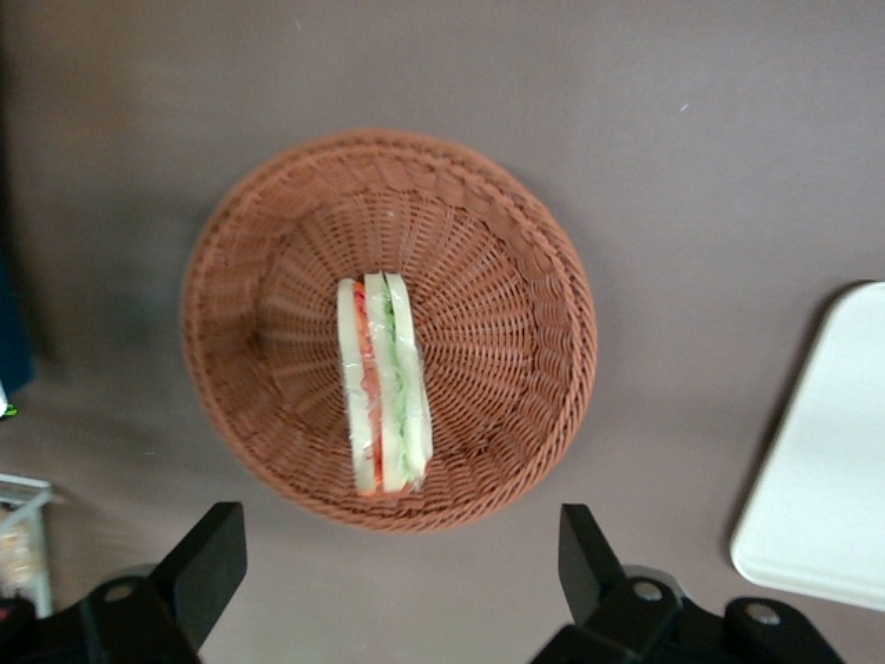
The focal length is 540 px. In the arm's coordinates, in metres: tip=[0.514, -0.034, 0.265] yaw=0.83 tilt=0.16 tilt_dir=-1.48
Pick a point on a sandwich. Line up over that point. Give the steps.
Sandwich: pixel (382, 388)
Going straight down, the gripper lands at: (463, 317)
Offset right in the image ≈ -0.047 m
Offset up in the image ≈ -0.029 m
Image right, in the arm's axes = (cos(yaw), sin(yaw)) = (cos(0.83), sin(0.83)) = (0.675, 0.738)
Image up, in the arm's axes = (-sin(yaw), cos(yaw)) = (-0.738, 0.675)
Move = offset right × image right + offset up × image up = -0.047 × (0.675, 0.738) + (-0.029) × (-0.738, 0.675) = (-0.010, -0.054) m
New position = tip + move = (0.514, -0.034) + (-0.010, -0.054) = (0.504, -0.088) m
Length of the move = √((-0.010)² + (-0.054)²) = 0.055 m
Lined up already (within 0.02 m)? 0.055 ≥ 0.02, so no
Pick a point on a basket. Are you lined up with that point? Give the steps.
Basket: pixel (533, 303)
Going straight down, the gripper lands at: (463, 317)
Offset right in the image ≈ 0.051 m
Offset up in the image ≈ 0.010 m
Image right, in the arm's axes = (cos(yaw), sin(yaw)) = (cos(0.83), sin(0.83)) = (0.675, 0.738)
Image up, in the arm's axes = (-sin(yaw), cos(yaw)) = (-0.738, 0.675)
Move = offset right × image right + offset up × image up = 0.051 × (0.675, 0.738) + 0.010 × (-0.738, 0.675) = (0.027, 0.044) m
New position = tip + move = (0.514, -0.034) + (0.027, 0.044) = (0.541, 0.010) m
Length of the move = √(0.027² + 0.044²) = 0.052 m
Lined up (within 0.02 m)? 0.052 ≥ 0.02, so no
